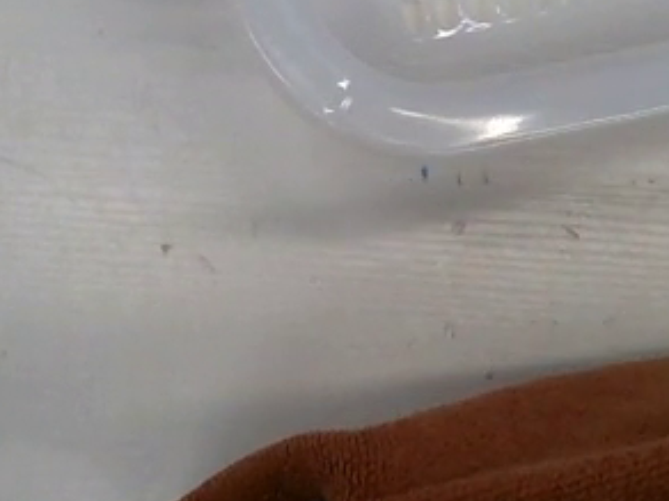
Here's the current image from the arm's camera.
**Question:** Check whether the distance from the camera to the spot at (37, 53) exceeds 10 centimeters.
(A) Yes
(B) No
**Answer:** A

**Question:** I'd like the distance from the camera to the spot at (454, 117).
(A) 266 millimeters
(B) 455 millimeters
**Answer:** A

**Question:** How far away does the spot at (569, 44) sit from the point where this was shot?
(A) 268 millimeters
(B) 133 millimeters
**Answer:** A

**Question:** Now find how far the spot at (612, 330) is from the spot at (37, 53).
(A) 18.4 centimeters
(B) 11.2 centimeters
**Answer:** A

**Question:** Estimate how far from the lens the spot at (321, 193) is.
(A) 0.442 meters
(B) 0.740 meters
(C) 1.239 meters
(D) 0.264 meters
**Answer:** D

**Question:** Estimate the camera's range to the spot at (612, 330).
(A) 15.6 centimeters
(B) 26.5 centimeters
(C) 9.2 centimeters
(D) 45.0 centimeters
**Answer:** B

